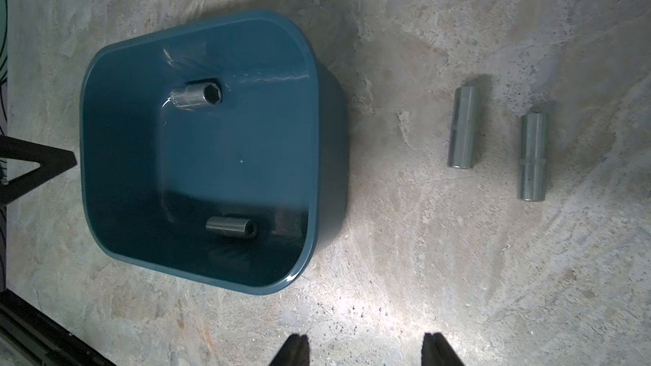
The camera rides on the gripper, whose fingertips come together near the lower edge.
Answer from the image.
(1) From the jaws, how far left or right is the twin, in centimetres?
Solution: right: 9.7 centimeters
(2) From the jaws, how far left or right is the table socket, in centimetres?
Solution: right: 6.3 centimeters
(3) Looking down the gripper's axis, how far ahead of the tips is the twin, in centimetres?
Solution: 8.8 centimeters
